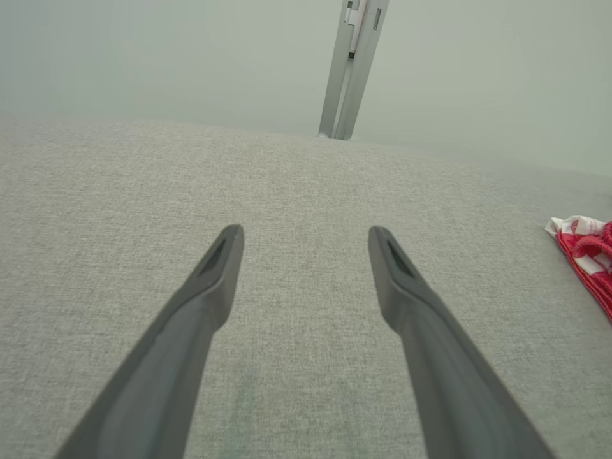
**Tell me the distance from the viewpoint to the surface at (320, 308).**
7.6 inches

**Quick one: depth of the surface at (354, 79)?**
25.1 inches

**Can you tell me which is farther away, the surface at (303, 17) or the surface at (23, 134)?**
the surface at (303, 17)

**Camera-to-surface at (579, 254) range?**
10.3 inches

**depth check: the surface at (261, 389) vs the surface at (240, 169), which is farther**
the surface at (240, 169)

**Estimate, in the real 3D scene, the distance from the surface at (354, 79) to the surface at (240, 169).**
18.1 inches

